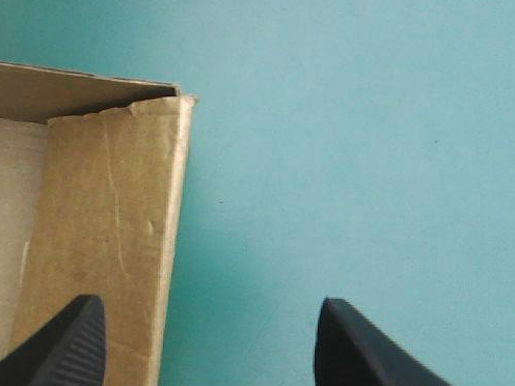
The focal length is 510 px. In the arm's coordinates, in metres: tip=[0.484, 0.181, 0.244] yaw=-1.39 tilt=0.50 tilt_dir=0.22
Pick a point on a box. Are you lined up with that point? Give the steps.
Box: pixel (29, 181)
Going straight down, the gripper lands at: (211, 296)
Error right in the picture ≈ -0.095 m
Error up in the picture ≈ 0.058 m
Picture right, in the arm's axes = (cos(yaw), sin(yaw)) = (cos(-1.39), sin(-1.39)) = (0.180, -0.984)
Picture up, in the arm's axes = (-sin(yaw), cos(yaw)) = (0.984, 0.180)
Move = error right × picture right + error up × picture up = -0.095 × (0.180, -0.984) + 0.058 × (0.984, 0.180) = (0.040, 0.104) m
Goal = tip + move = (0.484, 0.181) + (0.040, 0.104) = (0.524, 0.285) m
Distance to move = √(0.040² + 0.104²) = 0.111 m
Lined up (within 0.02 m)? 0.111 ≥ 0.02, so no
